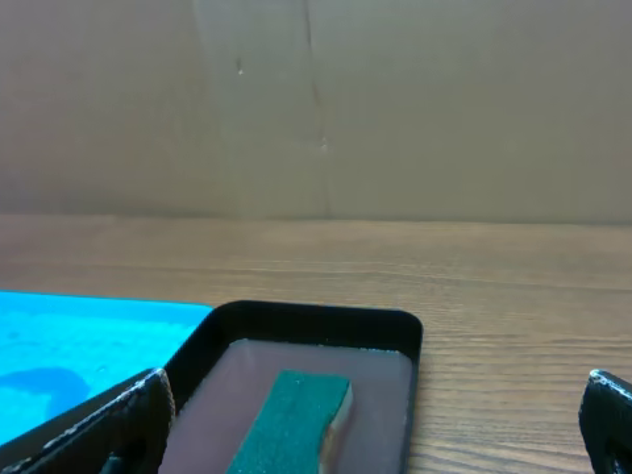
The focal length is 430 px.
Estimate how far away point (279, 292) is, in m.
0.475
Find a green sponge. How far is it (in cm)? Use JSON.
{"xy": [289, 443], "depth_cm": 25.8}
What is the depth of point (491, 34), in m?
0.508
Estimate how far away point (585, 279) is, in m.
0.467
